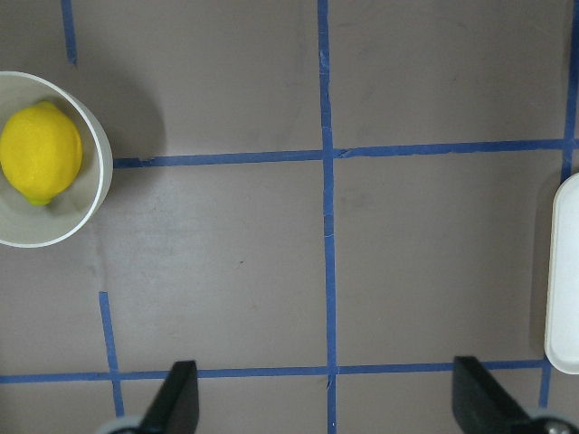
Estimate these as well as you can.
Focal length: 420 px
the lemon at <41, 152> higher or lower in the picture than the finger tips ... Higher.
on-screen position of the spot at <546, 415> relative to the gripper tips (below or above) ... Below.
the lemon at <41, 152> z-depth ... 14.3 inches.
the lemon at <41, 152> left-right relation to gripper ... Left.
